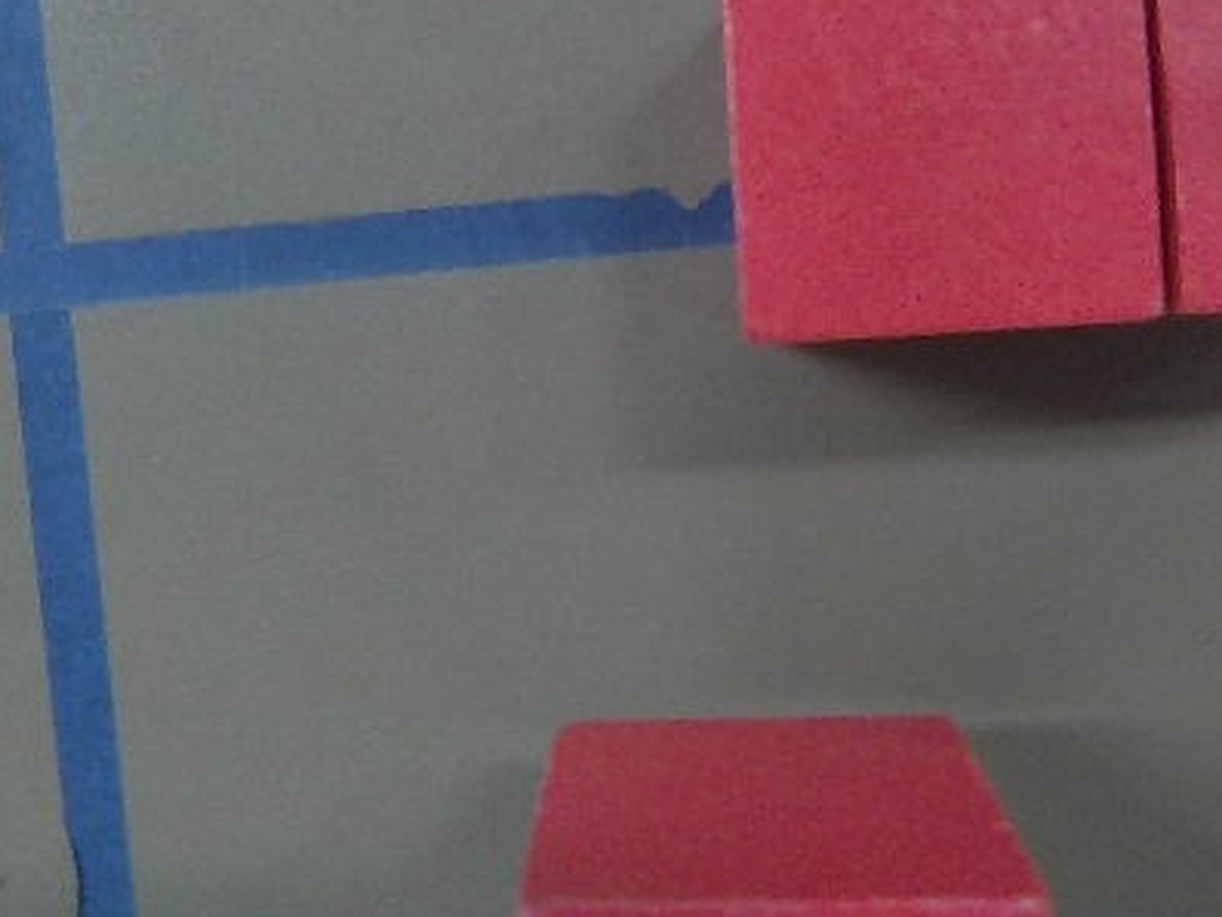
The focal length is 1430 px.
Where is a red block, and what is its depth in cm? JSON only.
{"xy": [740, 878], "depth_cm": 14.1}
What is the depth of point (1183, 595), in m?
0.217
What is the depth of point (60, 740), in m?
0.228
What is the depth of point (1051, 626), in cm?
21.9
